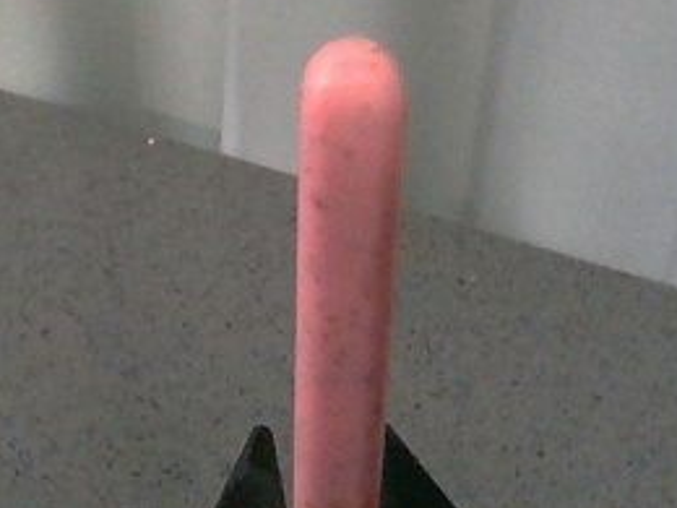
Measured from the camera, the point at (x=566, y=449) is 405 mm away.
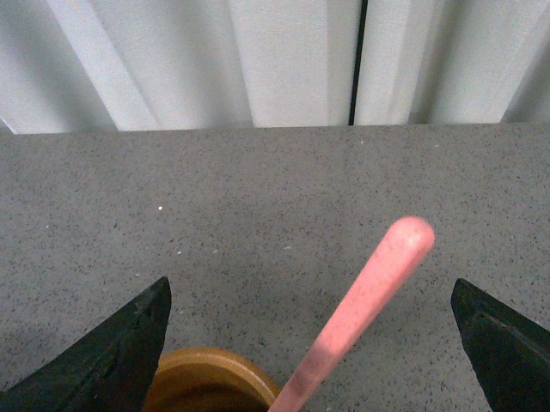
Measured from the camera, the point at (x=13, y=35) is 384 mm away.
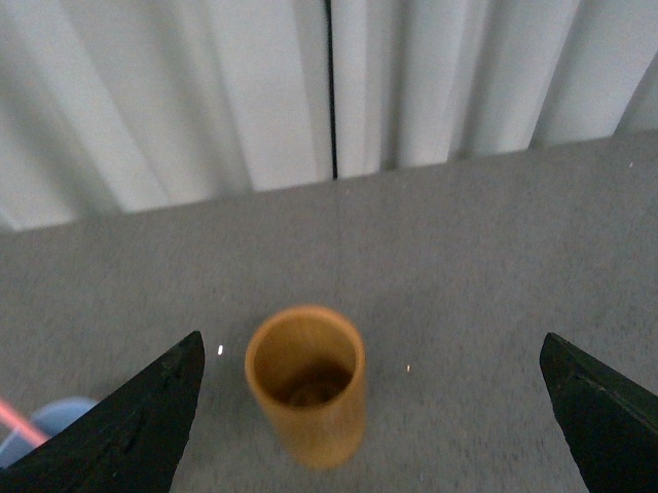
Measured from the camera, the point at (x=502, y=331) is 423 mm away.
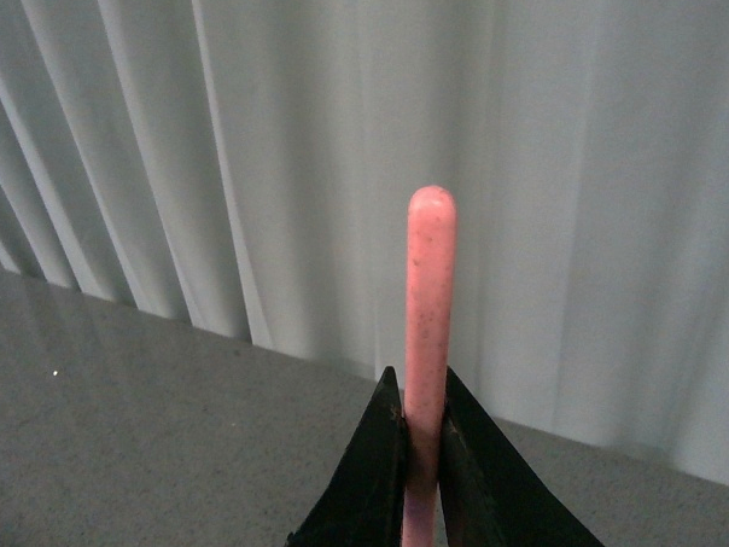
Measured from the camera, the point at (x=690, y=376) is 461 mm away.
